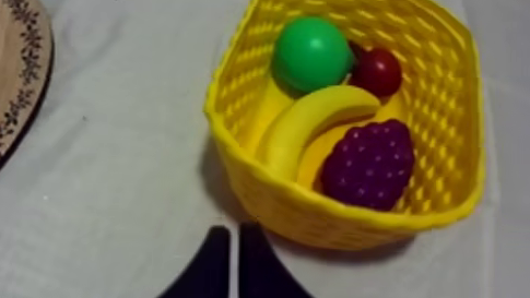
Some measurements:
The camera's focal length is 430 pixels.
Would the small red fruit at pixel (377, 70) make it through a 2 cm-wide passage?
no
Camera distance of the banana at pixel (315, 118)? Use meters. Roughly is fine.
0.32 m, roughly.
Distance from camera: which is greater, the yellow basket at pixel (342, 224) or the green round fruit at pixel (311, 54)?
The green round fruit is farther.
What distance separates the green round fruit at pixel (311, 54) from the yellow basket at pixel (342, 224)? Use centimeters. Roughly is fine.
Roughly 16 cm.
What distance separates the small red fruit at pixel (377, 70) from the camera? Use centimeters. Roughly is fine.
Its depth is about 35 cm.
